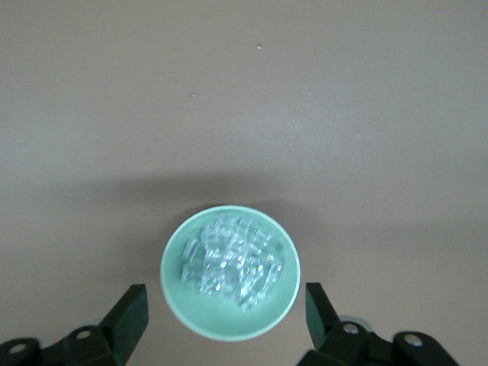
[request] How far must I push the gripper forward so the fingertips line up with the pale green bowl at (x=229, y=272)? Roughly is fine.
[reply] 0.15 metres
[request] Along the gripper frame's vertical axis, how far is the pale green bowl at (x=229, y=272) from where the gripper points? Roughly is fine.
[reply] down by 0.05 metres
